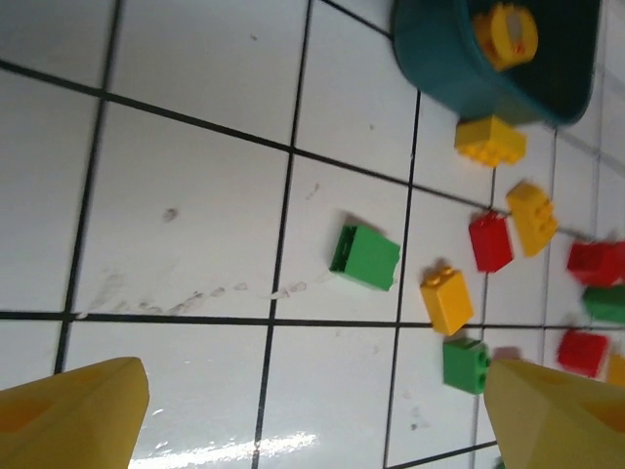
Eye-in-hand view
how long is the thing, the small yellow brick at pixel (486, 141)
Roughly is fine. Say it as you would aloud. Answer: fifty-seven millimetres
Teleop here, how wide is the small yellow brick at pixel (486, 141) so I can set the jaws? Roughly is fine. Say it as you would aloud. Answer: thirty-six millimetres
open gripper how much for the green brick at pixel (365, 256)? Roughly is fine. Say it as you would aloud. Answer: forty-one millimetres
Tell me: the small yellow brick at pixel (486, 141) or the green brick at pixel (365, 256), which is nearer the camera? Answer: the green brick
